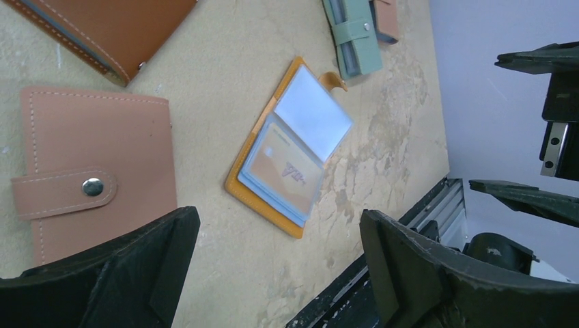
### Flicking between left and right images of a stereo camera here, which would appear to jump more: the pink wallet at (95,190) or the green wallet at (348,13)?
The pink wallet.

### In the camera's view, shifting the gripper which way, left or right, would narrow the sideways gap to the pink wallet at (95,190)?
Left.

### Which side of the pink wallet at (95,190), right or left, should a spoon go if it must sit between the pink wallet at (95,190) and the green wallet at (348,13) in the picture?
Right.

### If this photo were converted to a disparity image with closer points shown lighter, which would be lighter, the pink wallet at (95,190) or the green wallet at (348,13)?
The pink wallet.

